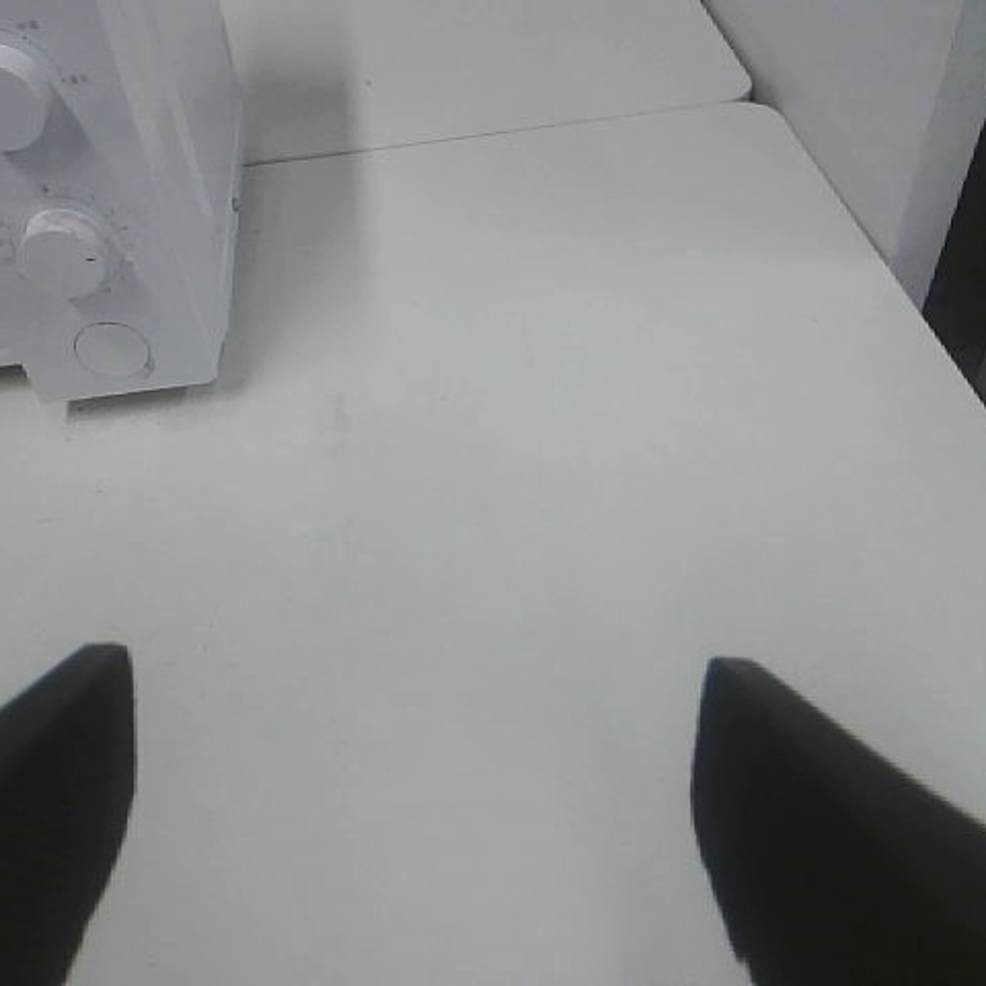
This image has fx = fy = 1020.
relative position of the microwave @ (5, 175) wrt fingertips in gripper coords
(A) left: 0.166 metres, up: 0.028 metres, forward: 0.342 metres (B) right: 0.166 metres, down: 0.028 metres, forward: 0.342 metres (C) right: 0.166 metres, up: 0.028 metres, forward: 0.342 metres (D) left: 0.166 metres, down: 0.028 metres, forward: 0.342 metres
(A)
